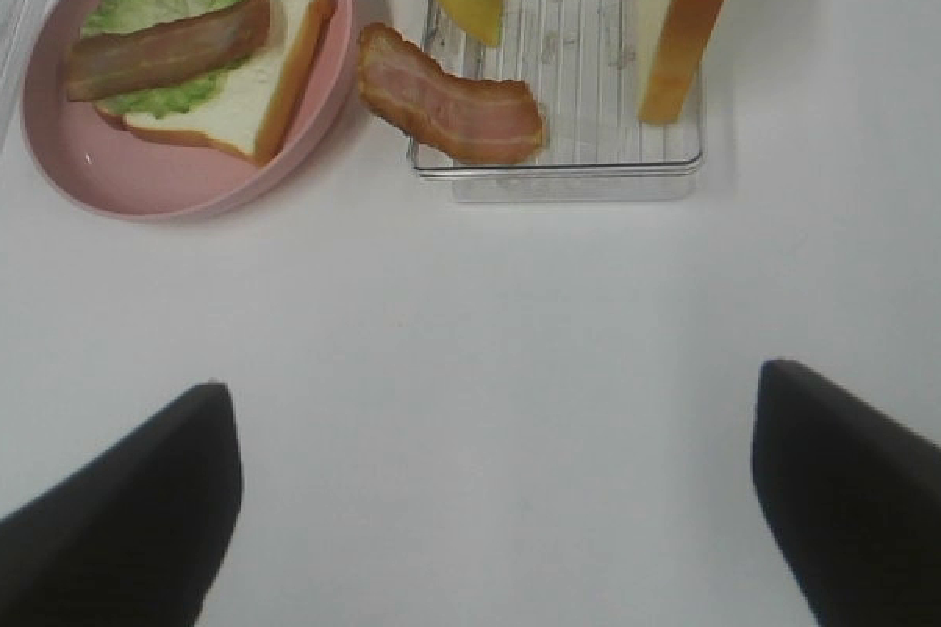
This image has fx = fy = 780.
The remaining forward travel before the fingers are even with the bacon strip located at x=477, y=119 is 290 millimeters.
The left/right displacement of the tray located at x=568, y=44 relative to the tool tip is 53 millimeters right.
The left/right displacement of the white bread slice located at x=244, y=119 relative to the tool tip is 121 millimeters left.
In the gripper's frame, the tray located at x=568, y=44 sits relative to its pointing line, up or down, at 12 millimeters up.
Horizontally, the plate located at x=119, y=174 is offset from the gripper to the left.
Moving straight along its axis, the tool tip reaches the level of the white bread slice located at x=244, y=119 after 314 millimeters.
